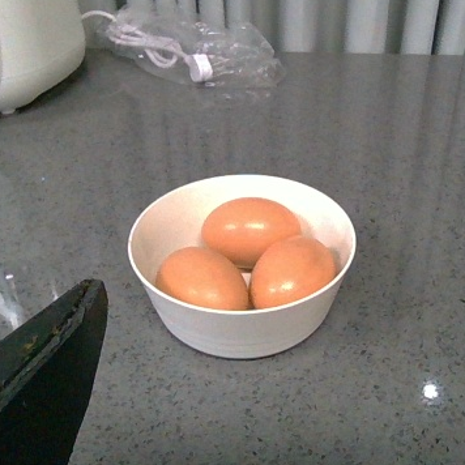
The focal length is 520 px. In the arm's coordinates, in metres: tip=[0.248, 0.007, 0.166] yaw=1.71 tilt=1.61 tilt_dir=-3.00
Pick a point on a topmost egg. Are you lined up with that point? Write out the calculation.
Topmost egg: pixel (244, 225)
Going straight down, the gripper lands: below the picture
Offset right in the picture ≈ -0.025 m
Offset up in the picture ≈ 0.169 m
Picture right, in the arm's axes = (cos(yaw), sin(yaw)) = (cos(1.71), sin(1.71)) = (-0.139, 0.990)
Picture up, in the arm's axes = (-sin(yaw), cos(yaw)) = (-0.990, -0.139)
Move = offset right * picture right + offset up * picture up = -0.025 * (-0.139, 0.990) + 0.169 * (-0.990, -0.139) = (-0.164, -0.048) m
New position = tip + move = (0.248, 0.007) + (-0.164, -0.048) = (0.084, -0.041) m
Distance to move = sqrt((-0.164)^2 + (-0.048)^2) = 0.171 m
Lined up (within 0.02 m)? 0.171 >= 0.02, so no
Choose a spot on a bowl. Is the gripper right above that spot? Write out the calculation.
Bowl: pixel (254, 333)
Going straight down, the gripper lands: below the picture
Offset right in the picture ≈ -0.018 m
Offset up in the picture ≈ 0.101 m
Picture right, in the arm's axes = (cos(yaw), sin(yaw)) = (cos(1.71), sin(1.71)) = (-0.139, 0.990)
Picture up, in the arm's axes = (-sin(yaw), cos(yaw)) = (-0.990, -0.139)
Move = offset right * picture right + offset up * picture up = -0.018 * (-0.139, 0.990) + 0.101 * (-0.990, -0.139) = (-0.097, -0.032) m
New position = tip + move = (0.248, 0.007) + (-0.097, -0.032) = (0.151, -0.025) m
Distance to move = sqrt((-0.097)^2 + (-0.032)^2) = 0.102 m
Lined up (within 0.02 m)? 0.102 >= 0.02, so no
